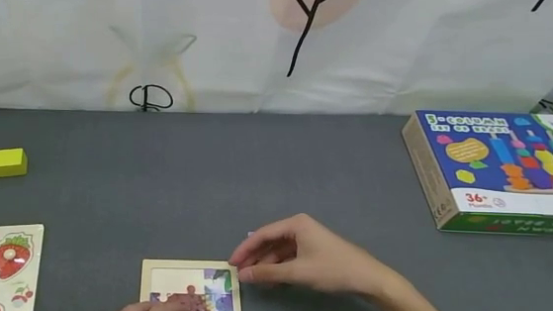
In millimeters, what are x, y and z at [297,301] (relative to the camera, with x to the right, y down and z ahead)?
(18, 173, 544)

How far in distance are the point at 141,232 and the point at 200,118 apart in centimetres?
22.7

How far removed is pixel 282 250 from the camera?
1.751ft

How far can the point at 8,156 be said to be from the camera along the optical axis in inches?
22.00

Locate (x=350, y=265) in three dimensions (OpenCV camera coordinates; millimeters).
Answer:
(63, 108, 461)

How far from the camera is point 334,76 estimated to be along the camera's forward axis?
26.26 inches

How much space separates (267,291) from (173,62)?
1.113ft

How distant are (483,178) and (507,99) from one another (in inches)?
7.63

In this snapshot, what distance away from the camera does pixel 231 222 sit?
0.592m

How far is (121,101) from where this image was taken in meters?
0.674

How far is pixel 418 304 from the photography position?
44.3cm

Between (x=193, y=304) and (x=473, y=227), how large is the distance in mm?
338

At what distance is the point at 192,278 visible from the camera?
1.770 feet

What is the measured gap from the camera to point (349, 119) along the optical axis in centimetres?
74.7

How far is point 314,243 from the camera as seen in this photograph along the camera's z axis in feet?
1.589

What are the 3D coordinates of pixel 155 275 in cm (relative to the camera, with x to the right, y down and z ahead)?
(-13.7, 15.2, 53.2)
